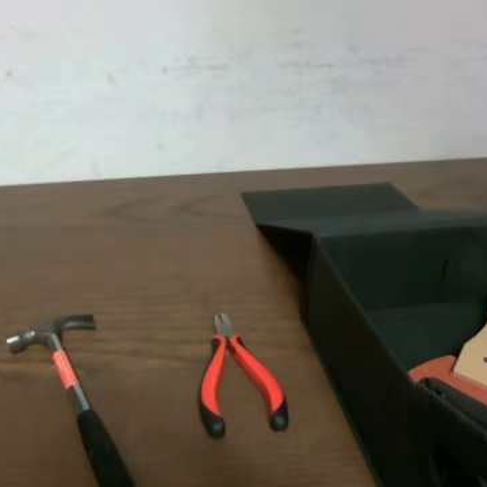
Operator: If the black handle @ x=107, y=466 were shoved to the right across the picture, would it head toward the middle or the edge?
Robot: The middle.
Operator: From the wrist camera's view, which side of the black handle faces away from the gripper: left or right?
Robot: Left.
